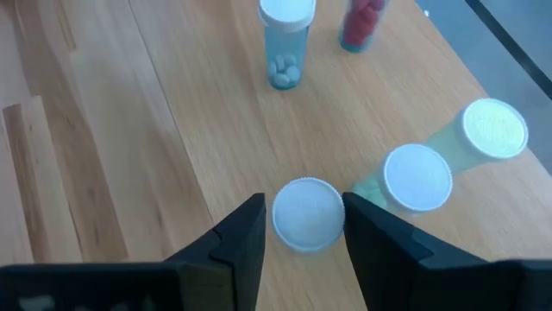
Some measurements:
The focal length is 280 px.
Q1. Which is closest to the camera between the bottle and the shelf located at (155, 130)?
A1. The bottle is in front.

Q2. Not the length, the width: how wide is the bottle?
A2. 2.5 cm wide.

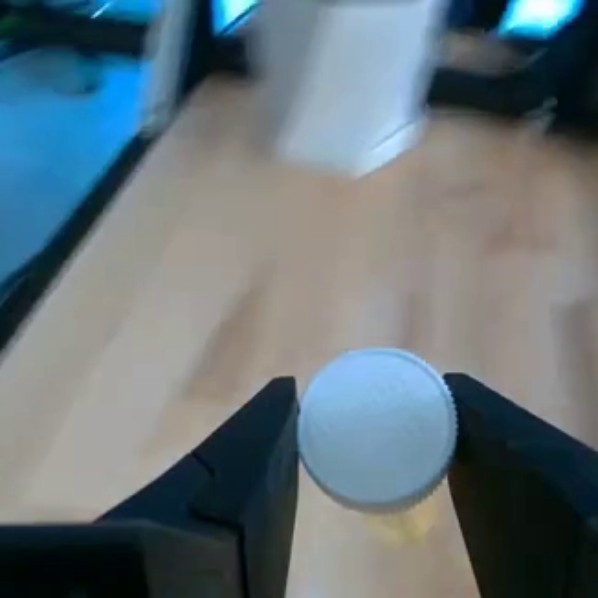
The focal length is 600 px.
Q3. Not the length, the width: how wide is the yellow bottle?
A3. 2.7 cm wide.

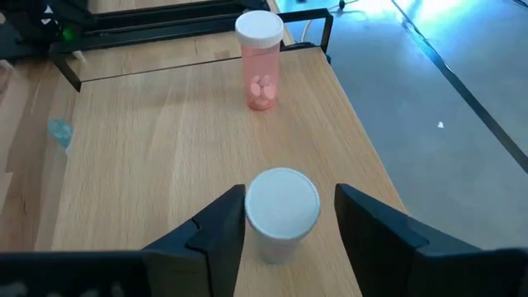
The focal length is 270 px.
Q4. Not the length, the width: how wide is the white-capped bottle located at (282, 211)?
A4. 2.5 cm wide.

